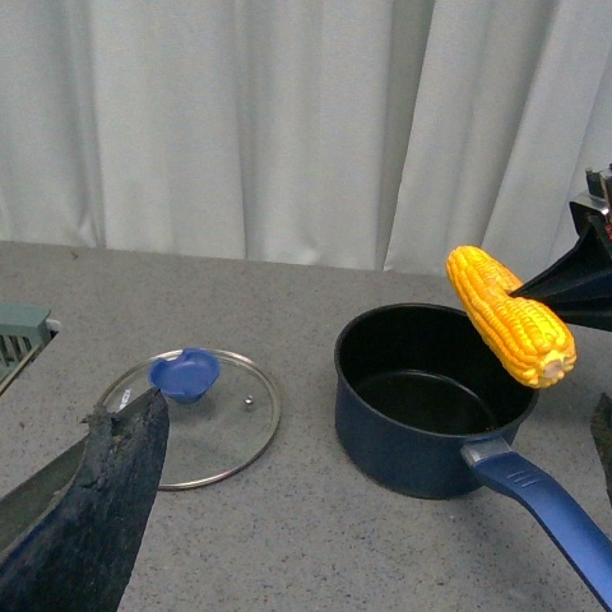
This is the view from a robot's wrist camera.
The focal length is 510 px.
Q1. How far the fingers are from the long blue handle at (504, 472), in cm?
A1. 26.9 cm

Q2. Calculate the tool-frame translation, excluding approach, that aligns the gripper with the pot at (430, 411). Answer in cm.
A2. right by 8.7 cm; down by 25.7 cm

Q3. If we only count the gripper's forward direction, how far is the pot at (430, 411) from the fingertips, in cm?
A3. 29.6 cm

